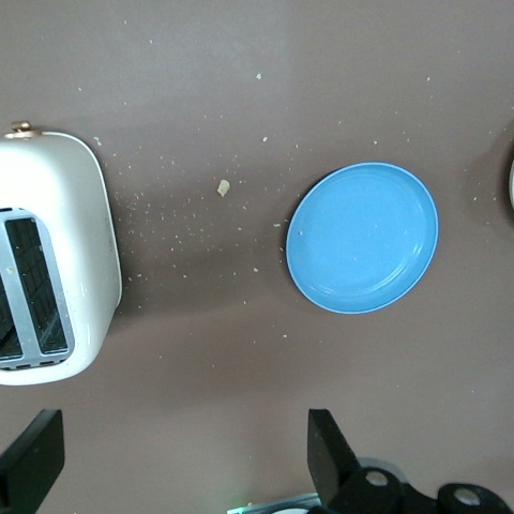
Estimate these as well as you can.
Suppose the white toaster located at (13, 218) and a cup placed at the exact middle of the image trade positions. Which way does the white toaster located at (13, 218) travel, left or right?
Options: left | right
right
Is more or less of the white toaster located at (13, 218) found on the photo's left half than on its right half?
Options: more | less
more
